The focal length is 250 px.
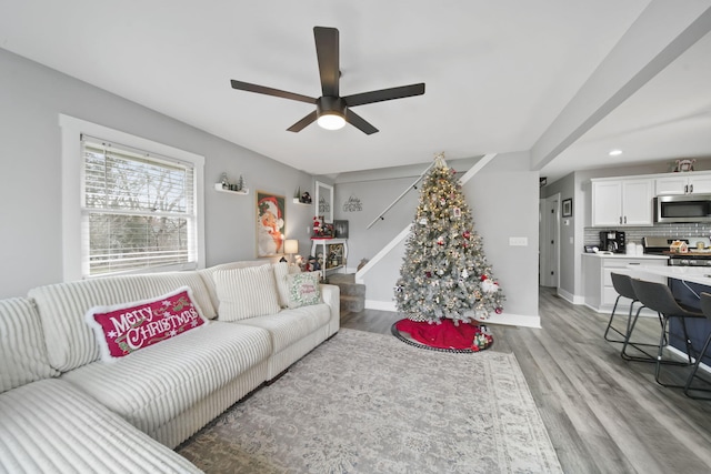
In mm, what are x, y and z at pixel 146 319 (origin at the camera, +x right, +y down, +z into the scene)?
(-1413, 555, 1719)

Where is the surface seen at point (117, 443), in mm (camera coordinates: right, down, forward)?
(-819, 710, 875)

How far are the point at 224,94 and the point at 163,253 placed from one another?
5.50 feet

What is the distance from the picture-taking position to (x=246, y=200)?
3.52 metres

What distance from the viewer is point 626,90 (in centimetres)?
159

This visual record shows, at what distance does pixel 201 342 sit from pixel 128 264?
1.30 m

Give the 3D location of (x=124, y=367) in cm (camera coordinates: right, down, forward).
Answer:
(-131, 74, 144)

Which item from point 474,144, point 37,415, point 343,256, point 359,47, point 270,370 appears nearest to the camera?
point 37,415

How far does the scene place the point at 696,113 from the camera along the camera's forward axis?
2125 millimetres

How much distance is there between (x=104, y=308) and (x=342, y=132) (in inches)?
102

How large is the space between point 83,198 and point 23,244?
0.48 m

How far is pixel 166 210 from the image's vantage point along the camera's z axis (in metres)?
2.62

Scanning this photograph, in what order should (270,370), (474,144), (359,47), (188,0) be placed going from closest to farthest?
(188,0) < (359,47) < (270,370) < (474,144)

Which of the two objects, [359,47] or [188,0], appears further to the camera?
[359,47]

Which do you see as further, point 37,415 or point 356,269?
point 356,269

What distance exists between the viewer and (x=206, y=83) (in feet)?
6.63

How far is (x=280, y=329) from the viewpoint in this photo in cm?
216

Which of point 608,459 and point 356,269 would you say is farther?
point 356,269

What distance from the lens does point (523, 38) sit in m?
1.53

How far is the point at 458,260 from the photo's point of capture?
301cm

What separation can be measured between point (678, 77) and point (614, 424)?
2.22m

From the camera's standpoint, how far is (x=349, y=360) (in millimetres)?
2492

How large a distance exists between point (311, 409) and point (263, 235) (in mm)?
2580
